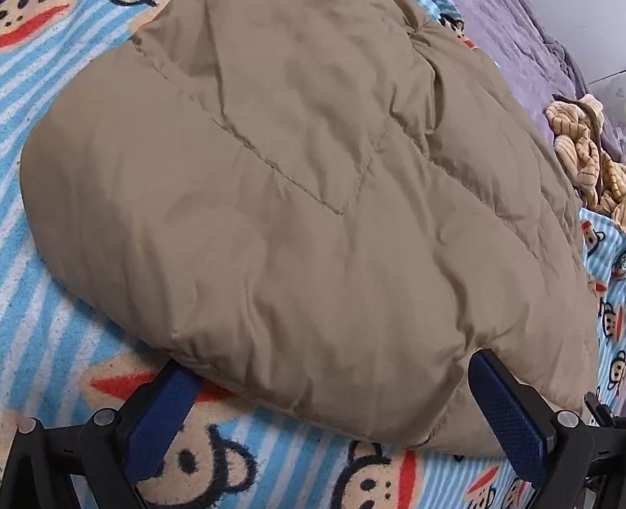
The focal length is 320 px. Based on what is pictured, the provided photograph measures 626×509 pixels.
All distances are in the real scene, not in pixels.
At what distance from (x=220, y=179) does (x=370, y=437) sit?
108 mm

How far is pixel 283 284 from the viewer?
0.300 feet

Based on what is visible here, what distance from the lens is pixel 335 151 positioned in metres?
0.11

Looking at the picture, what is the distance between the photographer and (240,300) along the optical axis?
0.279 ft

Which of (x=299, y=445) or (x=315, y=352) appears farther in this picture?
(x=299, y=445)

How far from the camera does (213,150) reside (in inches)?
3.70

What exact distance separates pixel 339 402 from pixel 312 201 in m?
0.07

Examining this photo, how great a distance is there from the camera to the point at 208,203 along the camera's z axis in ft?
0.29

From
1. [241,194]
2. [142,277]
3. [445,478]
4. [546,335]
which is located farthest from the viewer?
[445,478]

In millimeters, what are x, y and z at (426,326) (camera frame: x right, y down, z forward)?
(40, 25, 105)

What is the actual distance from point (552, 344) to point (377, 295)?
0.12 metres

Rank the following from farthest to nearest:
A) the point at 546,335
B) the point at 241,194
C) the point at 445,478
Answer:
the point at 445,478, the point at 546,335, the point at 241,194

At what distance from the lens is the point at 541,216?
6.32 inches

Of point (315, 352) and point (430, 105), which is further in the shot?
point (430, 105)

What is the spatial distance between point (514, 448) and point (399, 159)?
4.47 inches

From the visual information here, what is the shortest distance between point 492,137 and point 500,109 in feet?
0.15

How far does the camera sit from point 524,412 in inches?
2.54

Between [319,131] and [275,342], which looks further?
[319,131]

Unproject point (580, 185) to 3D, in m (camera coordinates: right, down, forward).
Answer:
(0.505, -0.136, 0.437)

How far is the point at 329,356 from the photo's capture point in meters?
0.09

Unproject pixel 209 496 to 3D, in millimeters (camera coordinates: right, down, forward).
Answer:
(-48, 105, 105)

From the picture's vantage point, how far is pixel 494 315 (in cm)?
11.8

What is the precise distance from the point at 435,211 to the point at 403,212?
1.9 centimetres
